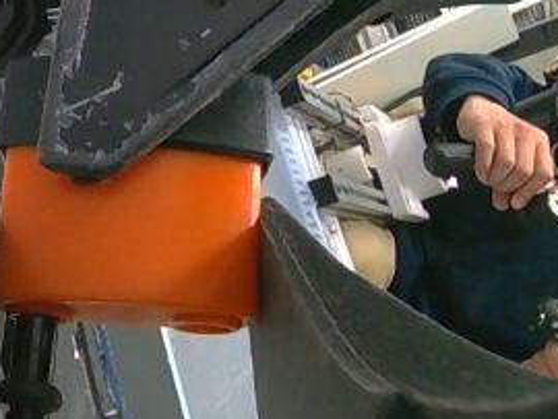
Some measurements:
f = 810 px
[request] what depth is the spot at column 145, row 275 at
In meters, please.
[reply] 0.123 meters
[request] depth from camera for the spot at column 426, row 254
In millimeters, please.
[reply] 1165 millimeters
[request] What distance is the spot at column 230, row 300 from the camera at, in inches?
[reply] 5.0 inches
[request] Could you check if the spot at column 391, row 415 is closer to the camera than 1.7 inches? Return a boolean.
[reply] False
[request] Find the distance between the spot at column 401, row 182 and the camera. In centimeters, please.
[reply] 106.3 centimeters
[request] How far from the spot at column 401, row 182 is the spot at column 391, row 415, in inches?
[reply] 39.7 inches
